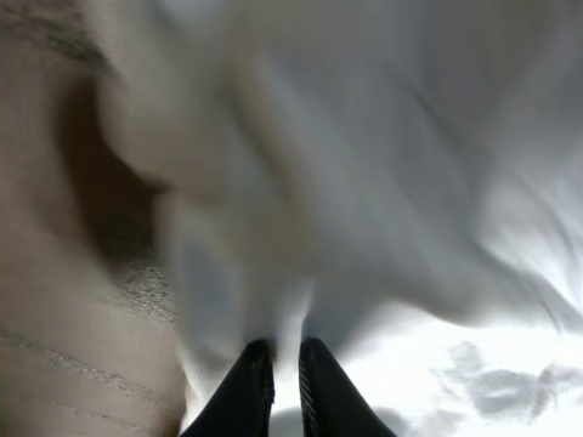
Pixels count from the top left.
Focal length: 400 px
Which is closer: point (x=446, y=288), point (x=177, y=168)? Looking at point (x=446, y=288) and point (x=177, y=168), what sits nearer the lens is point (x=177, y=168).
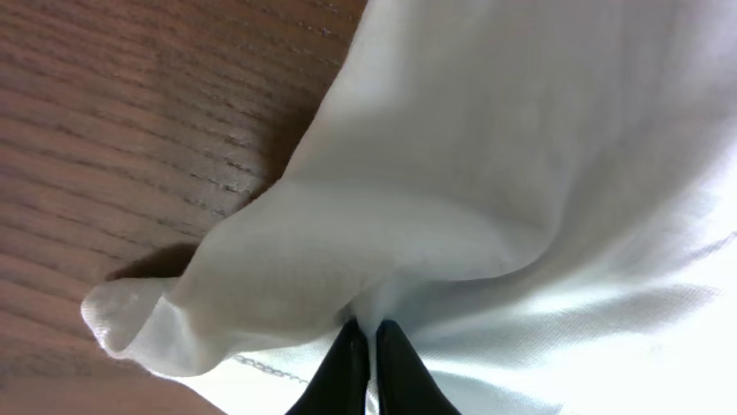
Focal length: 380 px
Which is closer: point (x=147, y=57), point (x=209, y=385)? Looking at point (x=147, y=57) and point (x=209, y=385), what sits nearer the lens is point (x=147, y=57).
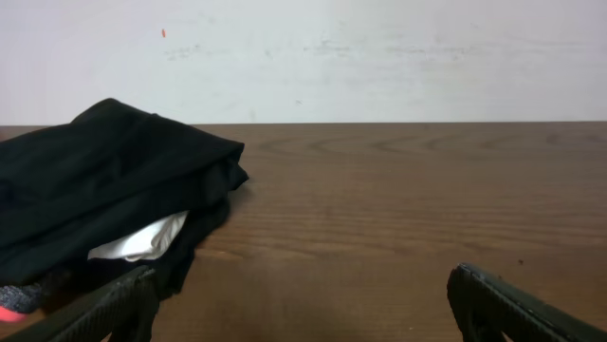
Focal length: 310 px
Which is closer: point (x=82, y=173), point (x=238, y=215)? Looking at point (x=82, y=173) and point (x=238, y=215), what sits nearer the lens is point (x=82, y=173).
